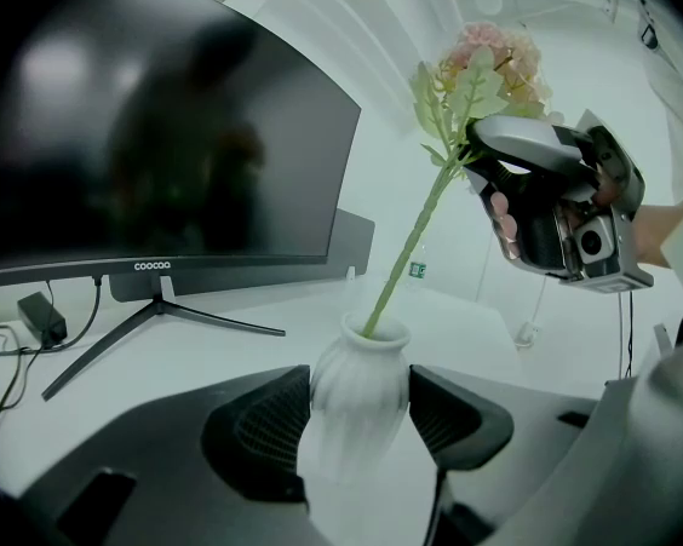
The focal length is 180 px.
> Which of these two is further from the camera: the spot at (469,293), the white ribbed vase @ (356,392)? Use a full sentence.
Between the spot at (469,293) and the white ribbed vase @ (356,392), the more distant from the lens is the spot at (469,293).
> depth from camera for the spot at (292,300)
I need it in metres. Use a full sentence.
The spot at (292,300) lies at roughly 0.417 metres from the camera.
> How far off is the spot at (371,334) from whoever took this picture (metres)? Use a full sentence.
The z-distance from the camera to the spot at (371,334) is 0.088 metres.
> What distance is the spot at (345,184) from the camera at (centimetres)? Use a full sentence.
In camera coordinates, the spot at (345,184) has a depth of 66.6 centimetres.
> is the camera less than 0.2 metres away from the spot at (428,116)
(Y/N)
Y
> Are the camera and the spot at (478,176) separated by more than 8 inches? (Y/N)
N
